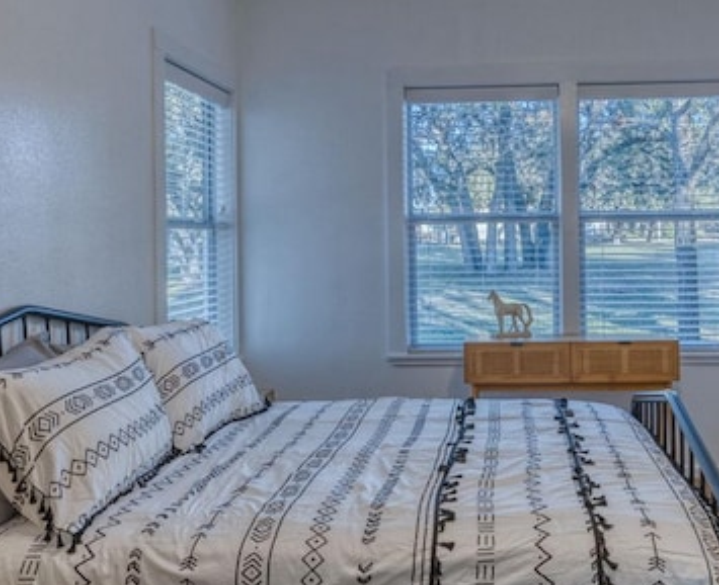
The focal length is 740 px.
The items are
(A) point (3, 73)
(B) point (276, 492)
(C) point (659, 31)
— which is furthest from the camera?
(C) point (659, 31)

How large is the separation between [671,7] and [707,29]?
238 millimetres

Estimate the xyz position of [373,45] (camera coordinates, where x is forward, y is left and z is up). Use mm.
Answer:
(4230, -92, 1401)

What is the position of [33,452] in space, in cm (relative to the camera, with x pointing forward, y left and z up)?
(173, 71, -35)

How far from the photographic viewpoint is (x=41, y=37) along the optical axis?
2638 mm

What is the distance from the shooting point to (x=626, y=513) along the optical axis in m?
1.59

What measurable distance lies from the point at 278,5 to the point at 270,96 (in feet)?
1.68

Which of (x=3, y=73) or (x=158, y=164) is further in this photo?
(x=158, y=164)

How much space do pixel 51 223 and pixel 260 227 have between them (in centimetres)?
178

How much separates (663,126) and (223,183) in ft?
8.19

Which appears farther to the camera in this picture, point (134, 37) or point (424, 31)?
point (424, 31)

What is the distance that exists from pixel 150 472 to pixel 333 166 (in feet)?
8.35

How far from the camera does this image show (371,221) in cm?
427

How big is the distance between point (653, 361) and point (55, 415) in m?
2.85

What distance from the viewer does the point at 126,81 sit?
125 inches

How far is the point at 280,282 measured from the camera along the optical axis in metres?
4.37

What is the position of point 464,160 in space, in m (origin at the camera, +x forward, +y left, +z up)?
(4.24, -0.62, 0.76)

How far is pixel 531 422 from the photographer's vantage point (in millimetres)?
2559

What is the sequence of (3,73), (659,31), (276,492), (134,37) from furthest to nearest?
(659,31) → (134,37) → (3,73) → (276,492)

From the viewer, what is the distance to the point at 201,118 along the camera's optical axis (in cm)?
402

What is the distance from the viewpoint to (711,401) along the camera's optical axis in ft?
13.0

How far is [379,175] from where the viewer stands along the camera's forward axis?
14.0 feet
